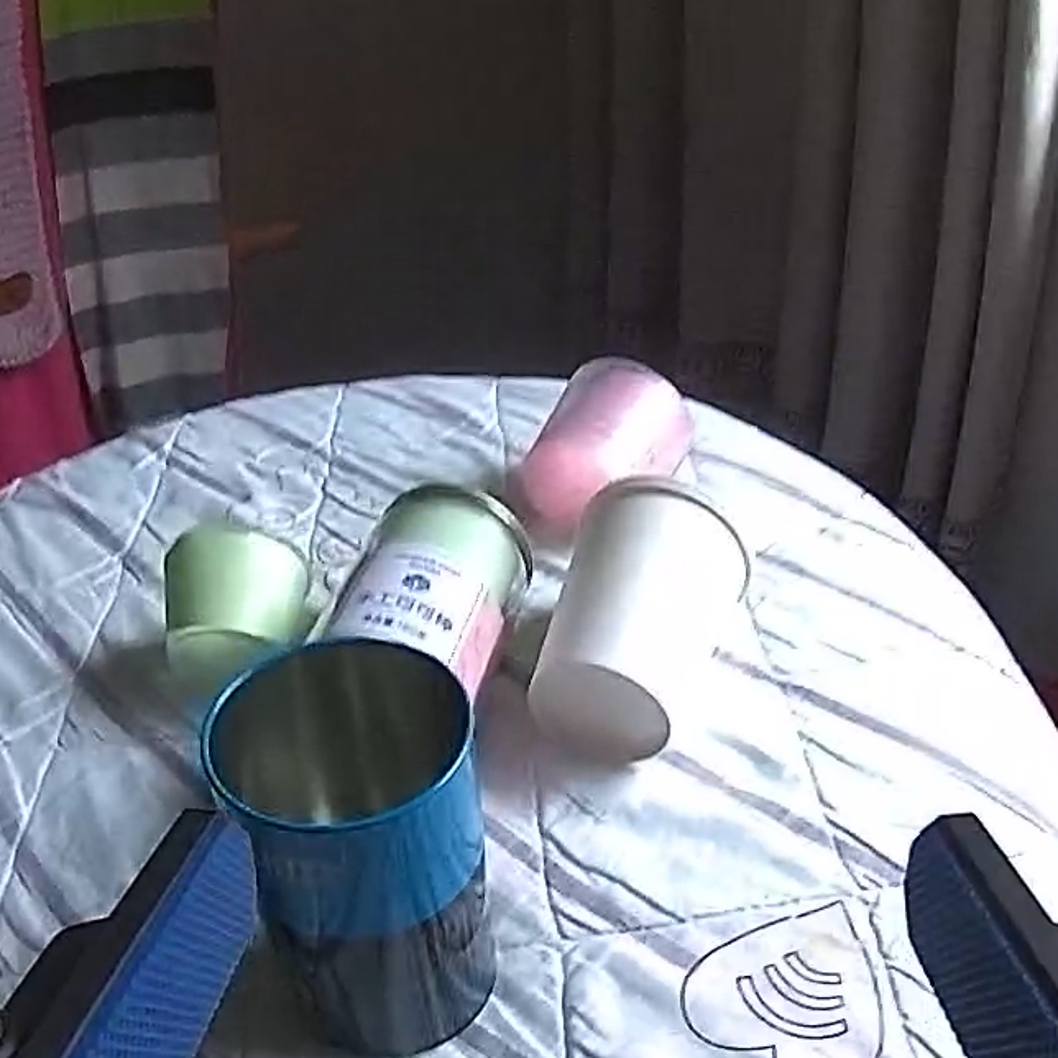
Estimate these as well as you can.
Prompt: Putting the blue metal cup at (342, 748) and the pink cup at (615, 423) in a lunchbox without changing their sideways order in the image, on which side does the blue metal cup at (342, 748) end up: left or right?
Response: left

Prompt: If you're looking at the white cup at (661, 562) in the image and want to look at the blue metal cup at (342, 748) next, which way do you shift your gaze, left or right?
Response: left

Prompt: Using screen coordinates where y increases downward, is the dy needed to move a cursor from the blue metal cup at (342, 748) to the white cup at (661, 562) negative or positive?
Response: negative

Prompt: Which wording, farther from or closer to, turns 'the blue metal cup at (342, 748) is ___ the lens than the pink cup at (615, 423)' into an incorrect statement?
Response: farther from

